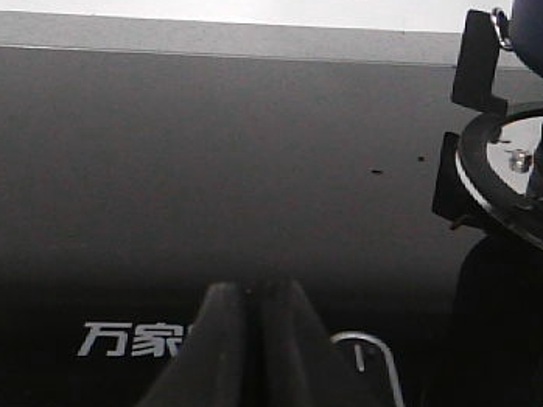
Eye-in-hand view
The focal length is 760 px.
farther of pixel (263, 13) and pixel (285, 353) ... Pixel (263, 13).
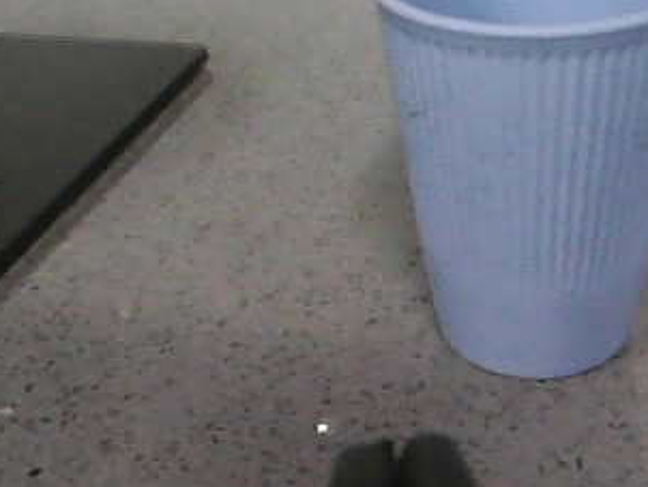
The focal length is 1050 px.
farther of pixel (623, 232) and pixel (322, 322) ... Pixel (322, 322).
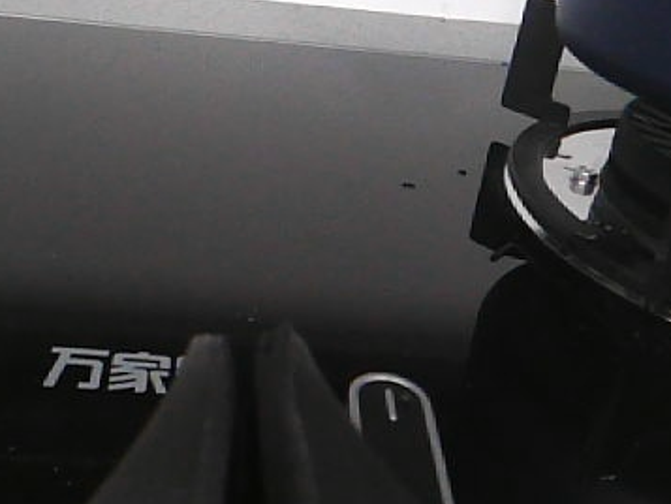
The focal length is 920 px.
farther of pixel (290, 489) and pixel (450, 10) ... Pixel (450, 10).
